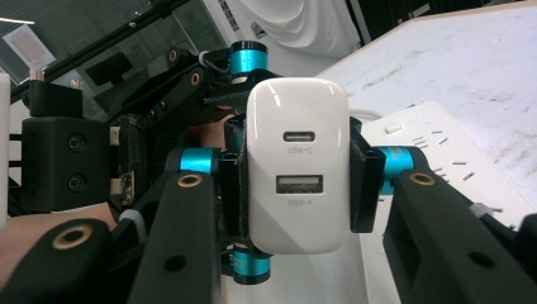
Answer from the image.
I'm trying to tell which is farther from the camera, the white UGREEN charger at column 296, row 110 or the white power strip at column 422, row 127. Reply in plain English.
Of the white UGREEN charger at column 296, row 110 and the white power strip at column 422, row 127, the one with the larger depth is the white power strip.
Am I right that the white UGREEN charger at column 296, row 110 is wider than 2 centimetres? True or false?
True.
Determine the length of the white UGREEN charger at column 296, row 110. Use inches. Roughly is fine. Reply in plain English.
The longest measurement of the white UGREEN charger at column 296, row 110 is around 2 inches.
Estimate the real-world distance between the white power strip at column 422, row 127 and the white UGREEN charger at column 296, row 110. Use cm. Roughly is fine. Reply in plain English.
Taking depth into account, the white power strip at column 422, row 127 and the white UGREEN charger at column 296, row 110 are 18 centimetres apart.
